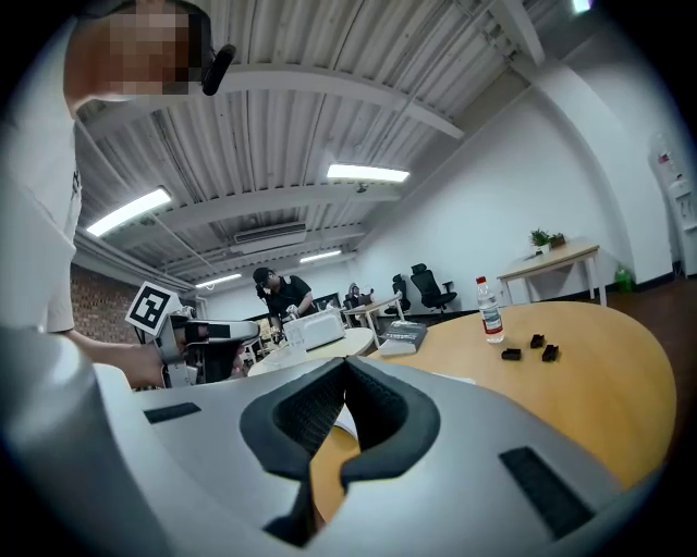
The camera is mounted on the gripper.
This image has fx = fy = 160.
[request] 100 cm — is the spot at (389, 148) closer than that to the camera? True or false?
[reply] False
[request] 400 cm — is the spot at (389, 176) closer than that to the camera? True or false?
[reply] True
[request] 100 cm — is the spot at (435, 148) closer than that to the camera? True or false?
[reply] False
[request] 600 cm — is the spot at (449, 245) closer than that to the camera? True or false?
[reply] True
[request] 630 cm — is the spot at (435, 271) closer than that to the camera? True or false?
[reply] True
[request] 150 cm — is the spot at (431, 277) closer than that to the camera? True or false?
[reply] False
